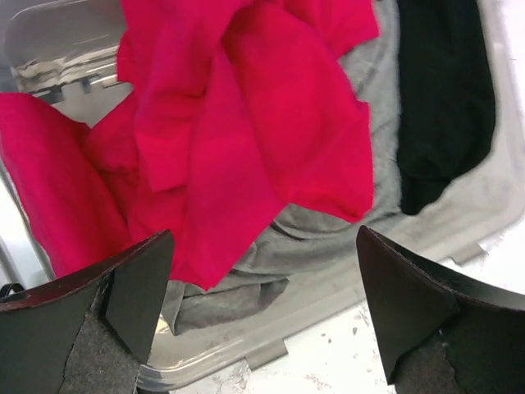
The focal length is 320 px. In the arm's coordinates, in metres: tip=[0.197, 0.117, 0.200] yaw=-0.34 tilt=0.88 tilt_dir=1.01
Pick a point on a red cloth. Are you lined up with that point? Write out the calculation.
Red cloth: pixel (243, 122)
Spot straight below the gripper: (229, 218)
Error right in the image: about 0.005 m
Error up in the image: about 0.070 m
Image right, in the arm's axes = (cos(yaw), sin(yaw)) = (cos(-0.34), sin(-0.34)) = (0.943, -0.333)
Image up, in the arm's axes = (-sin(yaw), cos(yaw)) = (0.333, 0.943)
Move = error right * image right + error up * image up = 0.005 * (0.943, -0.333) + 0.070 * (0.333, 0.943) = (0.028, 0.064) m
Goal = tip + move = (0.197, 0.117) + (0.028, 0.064) = (0.225, 0.181) m
Distance to move = sqrt(0.028^2 + 0.064^2) = 0.070 m
Lined up (within 0.02 m)? 0.070 >= 0.02, so no
